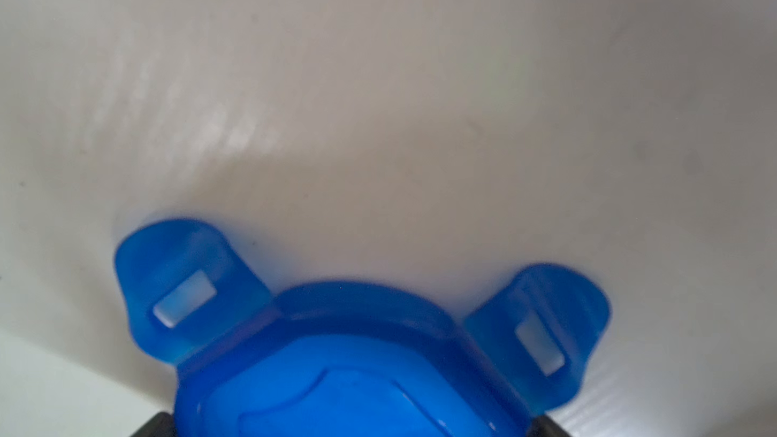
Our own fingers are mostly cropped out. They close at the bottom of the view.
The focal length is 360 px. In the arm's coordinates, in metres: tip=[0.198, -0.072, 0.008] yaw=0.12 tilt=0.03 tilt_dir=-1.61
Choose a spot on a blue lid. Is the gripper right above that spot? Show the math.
Blue lid: at (355, 411)
Going straight down, the gripper lands at: (352, 432)
Error right in the image ≈ 0.000 m
Error up in the image ≈ 0.016 m
Image right, in the arm's axes = (cos(yaw), sin(yaw)) = (cos(0.12), sin(0.12)) = (0.993, 0.120)
Image up, in the arm's axes = (-sin(yaw), cos(yaw)) = (-0.120, 0.993)
Move = error right × image right + error up × image up = 0.000 × (0.993, 0.120) + 0.016 × (-0.120, 0.993) = (-0.002, 0.016) m
New position = tip + move = (0.198, -0.072) + (-0.002, 0.016) = (0.196, -0.056) m
Length of the move = √((-0.002)² + 0.016²) = 0.016 m
Lined up (within 0.02 m)? 0.016 < 0.02, so yes
